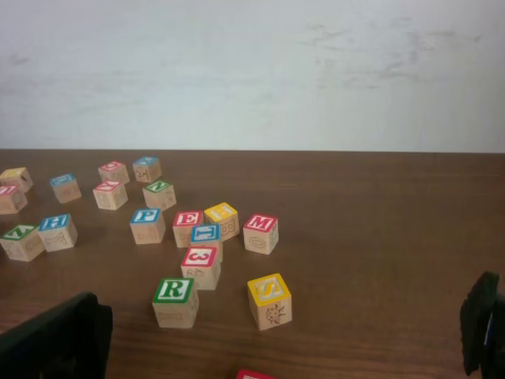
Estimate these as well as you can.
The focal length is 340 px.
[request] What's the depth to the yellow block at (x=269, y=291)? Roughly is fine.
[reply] roughly 292 millimetres
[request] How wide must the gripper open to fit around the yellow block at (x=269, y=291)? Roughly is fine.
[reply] roughly 29 millimetres
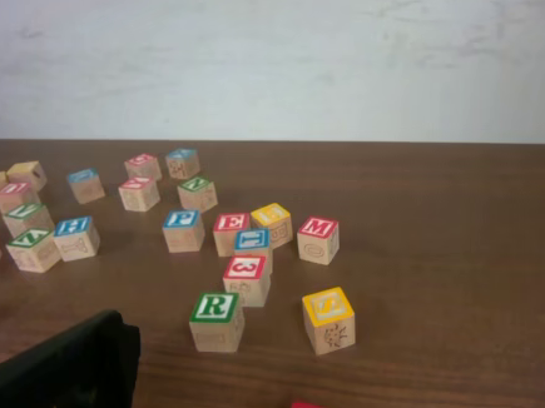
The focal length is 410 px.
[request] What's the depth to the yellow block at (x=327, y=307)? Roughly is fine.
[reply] roughly 292 millimetres
